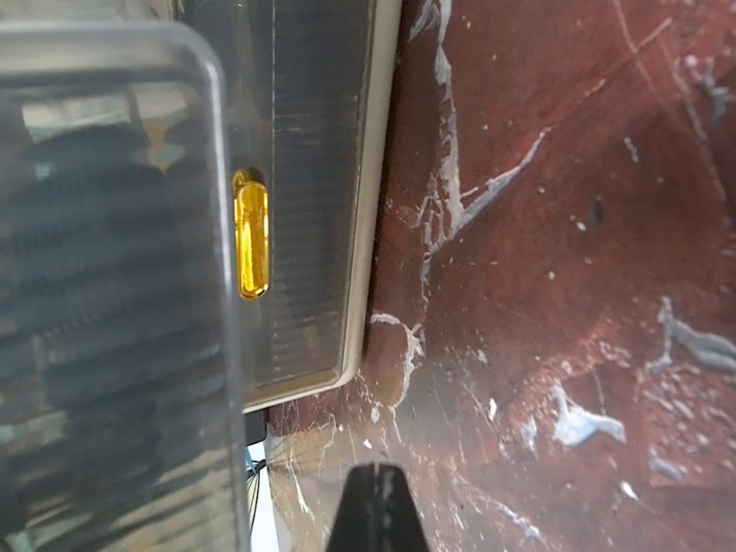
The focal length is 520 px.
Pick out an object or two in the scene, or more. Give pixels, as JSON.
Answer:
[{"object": "gold handle", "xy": [251, 235]}]

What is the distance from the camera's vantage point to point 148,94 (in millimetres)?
62

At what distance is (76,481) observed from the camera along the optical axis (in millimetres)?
87

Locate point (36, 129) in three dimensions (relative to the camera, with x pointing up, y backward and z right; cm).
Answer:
(1.6, -6.0, -3.9)

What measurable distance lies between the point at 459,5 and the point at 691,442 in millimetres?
119

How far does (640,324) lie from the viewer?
0.112m

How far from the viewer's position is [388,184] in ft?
0.720

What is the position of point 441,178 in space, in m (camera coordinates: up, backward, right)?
(0.032, -0.177, 0.025)

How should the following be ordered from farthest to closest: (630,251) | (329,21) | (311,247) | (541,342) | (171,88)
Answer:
(311,247), (329,21), (541,342), (630,251), (171,88)

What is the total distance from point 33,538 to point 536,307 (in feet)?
0.378

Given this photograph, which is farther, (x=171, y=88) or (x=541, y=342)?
(x=541, y=342)

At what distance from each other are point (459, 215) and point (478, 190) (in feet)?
0.049

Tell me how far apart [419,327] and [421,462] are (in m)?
0.057

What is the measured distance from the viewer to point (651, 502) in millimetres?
119

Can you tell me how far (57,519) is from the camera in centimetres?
8.9

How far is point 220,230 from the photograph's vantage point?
0.075 metres

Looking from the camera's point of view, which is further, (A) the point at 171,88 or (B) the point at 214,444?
(B) the point at 214,444

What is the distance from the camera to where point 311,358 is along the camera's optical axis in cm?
25.9
